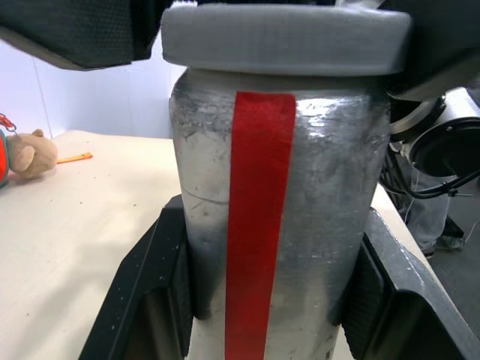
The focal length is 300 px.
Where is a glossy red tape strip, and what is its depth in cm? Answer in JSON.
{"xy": [255, 224], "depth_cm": 5.8}
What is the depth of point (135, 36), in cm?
6.1
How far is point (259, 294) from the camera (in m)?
0.06
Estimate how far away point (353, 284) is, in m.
0.07
